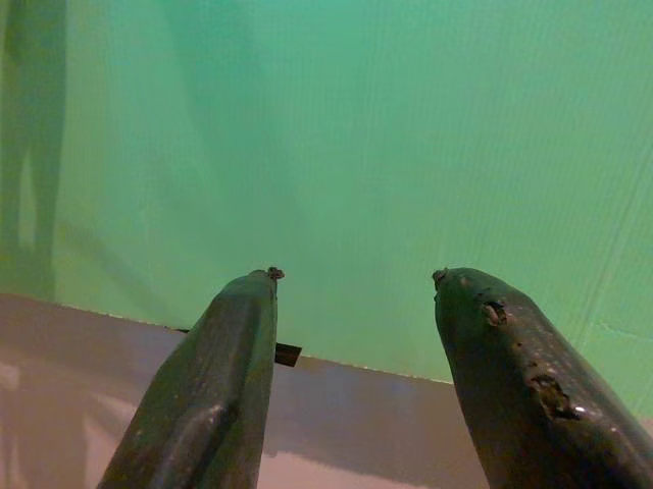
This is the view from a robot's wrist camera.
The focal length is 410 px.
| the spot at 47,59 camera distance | 0.21 m |
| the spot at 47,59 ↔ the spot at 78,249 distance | 0.11 m |
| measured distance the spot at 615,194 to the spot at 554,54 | 0.07 m |
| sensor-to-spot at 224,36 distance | 0.19 m |
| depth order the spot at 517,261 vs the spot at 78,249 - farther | the spot at 78,249 |
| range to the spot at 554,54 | 0.16 m |
